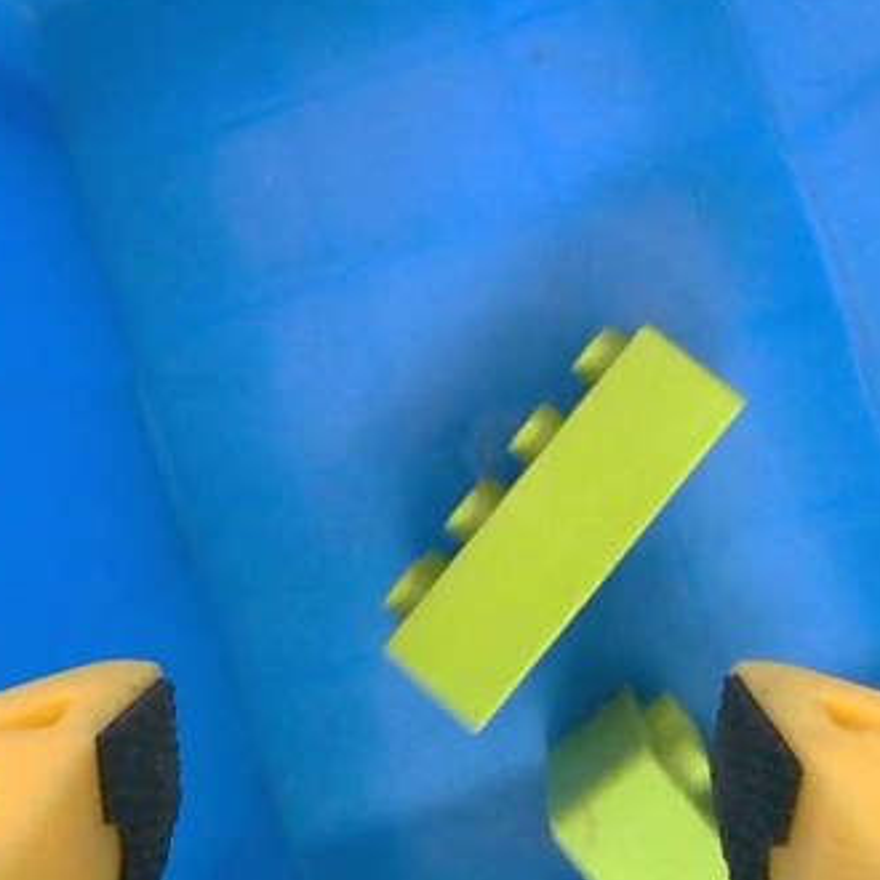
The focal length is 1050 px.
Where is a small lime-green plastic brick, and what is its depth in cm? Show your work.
Pixel: (481, 612)
Edges: (420, 680), (685, 353)
Size in pixels = sqrt((685 - 420)**2 + (680 - 353)**2) = 421 px
Physical size ~ 6.3 cm
Distance = focal length * physical size / size in pixels = 1050 * 6.3 / 421 = 15.7 cm
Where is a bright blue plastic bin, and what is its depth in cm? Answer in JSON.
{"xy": [140, 113], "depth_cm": 19.8}
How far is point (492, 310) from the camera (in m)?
0.191
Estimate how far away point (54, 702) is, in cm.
8.1
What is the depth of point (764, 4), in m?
0.172
